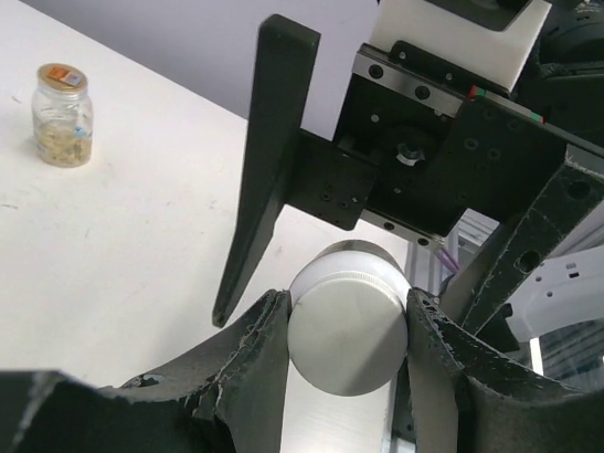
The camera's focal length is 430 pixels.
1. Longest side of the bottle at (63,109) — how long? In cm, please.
10.1cm
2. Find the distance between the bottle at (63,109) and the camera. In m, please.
0.401m
